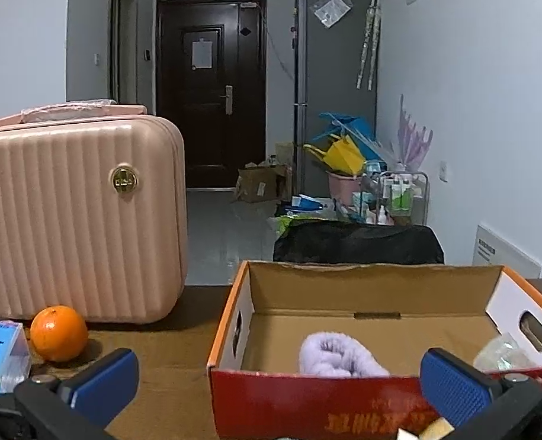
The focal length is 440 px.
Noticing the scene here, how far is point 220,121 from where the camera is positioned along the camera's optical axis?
15.441 feet

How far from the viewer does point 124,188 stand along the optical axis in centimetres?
43.9

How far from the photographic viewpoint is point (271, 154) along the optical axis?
15.892 ft

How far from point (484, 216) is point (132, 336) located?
4.509 ft

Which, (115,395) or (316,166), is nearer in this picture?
(115,395)

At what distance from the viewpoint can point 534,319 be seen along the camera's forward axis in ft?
1.34

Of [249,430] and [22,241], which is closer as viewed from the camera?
[249,430]

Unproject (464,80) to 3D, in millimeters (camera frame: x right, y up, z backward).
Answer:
(774, 573, -1609)

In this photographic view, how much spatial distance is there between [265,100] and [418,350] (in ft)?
14.64

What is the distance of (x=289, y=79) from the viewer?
461.9cm

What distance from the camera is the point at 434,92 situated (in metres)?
1.93

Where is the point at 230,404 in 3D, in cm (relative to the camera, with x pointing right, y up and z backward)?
(-3.1, -13.8, -31.0)

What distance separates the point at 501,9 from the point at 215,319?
1402mm

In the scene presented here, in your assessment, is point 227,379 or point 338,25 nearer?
point 227,379

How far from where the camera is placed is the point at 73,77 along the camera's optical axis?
2506mm

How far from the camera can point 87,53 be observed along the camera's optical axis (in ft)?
8.88

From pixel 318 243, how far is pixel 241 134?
363.0cm
